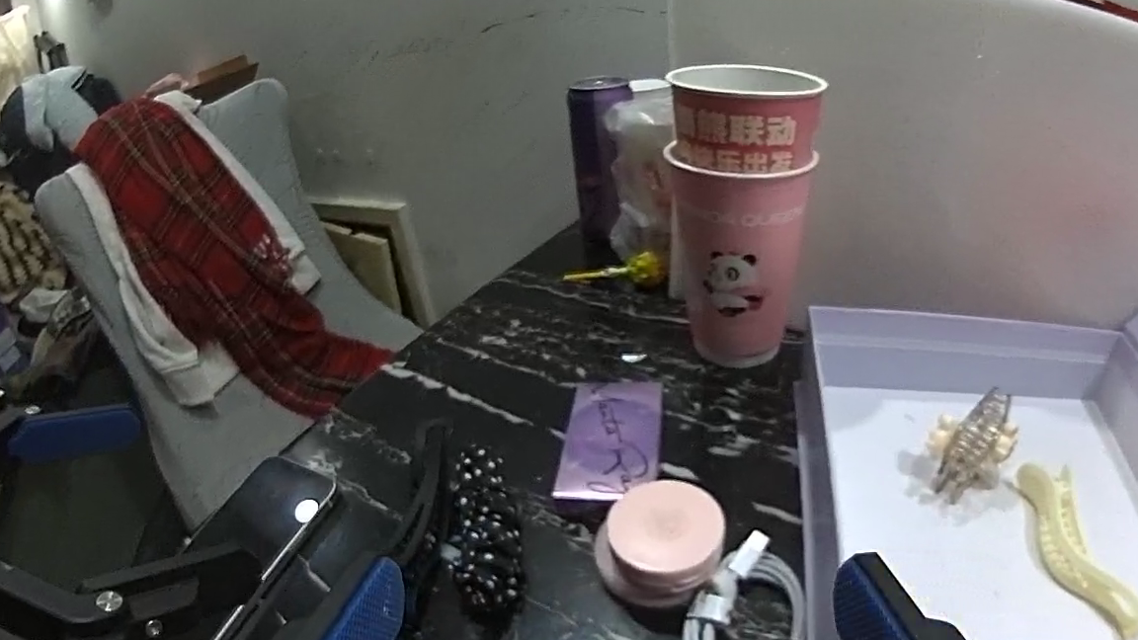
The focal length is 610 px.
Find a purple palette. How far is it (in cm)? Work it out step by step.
Location: (617, 442)
Edges: (564, 437), (661, 444)
Size in the image = √((661 − 564)² + (444 − 437)²) = 97 px
Real size ≈ 5.2 cm
Depth = focal length × real size / size in the image = 610 × 5.2 / 97 = 32.7 cm
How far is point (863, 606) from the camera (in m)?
0.10
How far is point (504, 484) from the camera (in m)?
0.30
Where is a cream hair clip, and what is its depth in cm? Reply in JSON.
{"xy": [1077, 561], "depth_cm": 21.8}
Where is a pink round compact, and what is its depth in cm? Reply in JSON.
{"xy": [662, 536], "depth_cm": 24.8}
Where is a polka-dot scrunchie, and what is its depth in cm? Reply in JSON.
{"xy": [484, 531], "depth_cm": 27.0}
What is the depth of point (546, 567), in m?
0.28
